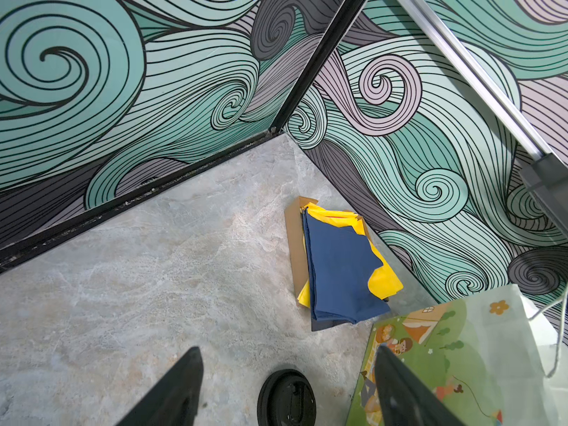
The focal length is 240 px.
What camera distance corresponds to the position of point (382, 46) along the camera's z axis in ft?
1.824

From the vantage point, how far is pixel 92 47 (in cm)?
23.1

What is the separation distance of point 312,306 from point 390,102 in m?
0.505

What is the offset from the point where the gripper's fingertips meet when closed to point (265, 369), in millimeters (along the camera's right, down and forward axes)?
(-29, 168, 265)

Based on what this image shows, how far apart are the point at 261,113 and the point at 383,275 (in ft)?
1.577

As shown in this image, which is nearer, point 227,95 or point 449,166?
point 227,95

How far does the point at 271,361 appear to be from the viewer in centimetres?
36.8

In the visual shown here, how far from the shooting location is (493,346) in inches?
11.75

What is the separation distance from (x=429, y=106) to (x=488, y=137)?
0.466 feet

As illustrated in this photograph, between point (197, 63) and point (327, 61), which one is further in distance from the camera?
point (327, 61)

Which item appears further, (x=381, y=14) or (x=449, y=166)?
(x=449, y=166)

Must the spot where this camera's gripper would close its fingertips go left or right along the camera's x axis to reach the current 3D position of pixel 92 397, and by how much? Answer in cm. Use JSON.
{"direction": "left", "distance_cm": 20.4}

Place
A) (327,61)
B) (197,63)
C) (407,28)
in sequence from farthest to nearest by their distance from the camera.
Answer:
(327,61) → (407,28) → (197,63)

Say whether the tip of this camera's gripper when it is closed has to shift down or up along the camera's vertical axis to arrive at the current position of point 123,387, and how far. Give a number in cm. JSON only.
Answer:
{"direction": "down", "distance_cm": 13.1}

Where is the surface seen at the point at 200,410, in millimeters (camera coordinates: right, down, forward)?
(-104, 229, 293)

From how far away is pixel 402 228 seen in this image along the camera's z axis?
0.720m

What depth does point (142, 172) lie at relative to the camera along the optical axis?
0.430 metres

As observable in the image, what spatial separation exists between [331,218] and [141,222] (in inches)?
15.77

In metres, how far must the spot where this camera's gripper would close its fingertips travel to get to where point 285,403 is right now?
0.294

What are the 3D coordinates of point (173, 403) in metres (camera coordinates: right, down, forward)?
(-0.031, 0.050, 0.066)

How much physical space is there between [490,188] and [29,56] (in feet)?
2.634

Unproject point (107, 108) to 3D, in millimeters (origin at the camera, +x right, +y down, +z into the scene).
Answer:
(-207, -115, 289)

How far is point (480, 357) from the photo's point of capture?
0.989ft

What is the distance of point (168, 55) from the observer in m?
0.300

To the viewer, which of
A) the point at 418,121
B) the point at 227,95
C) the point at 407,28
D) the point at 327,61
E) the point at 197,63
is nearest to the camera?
the point at 197,63

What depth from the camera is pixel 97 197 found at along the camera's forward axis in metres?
0.385

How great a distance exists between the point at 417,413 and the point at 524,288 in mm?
844
